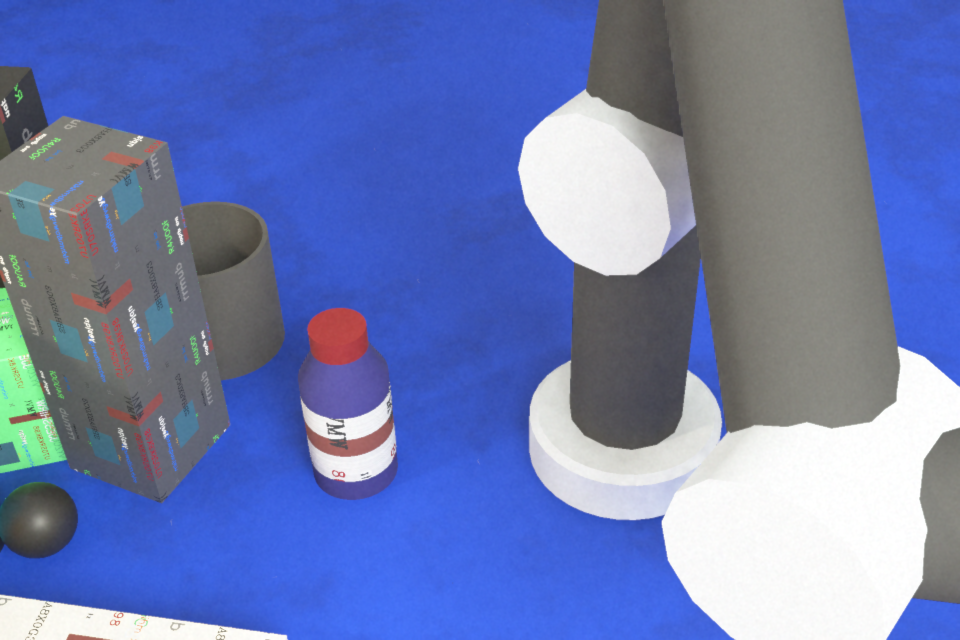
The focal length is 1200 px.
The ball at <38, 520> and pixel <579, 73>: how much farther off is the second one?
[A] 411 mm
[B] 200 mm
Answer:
A
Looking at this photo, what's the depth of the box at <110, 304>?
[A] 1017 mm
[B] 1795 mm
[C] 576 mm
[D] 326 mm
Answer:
C
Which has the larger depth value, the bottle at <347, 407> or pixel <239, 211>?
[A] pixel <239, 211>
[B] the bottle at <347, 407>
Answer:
A
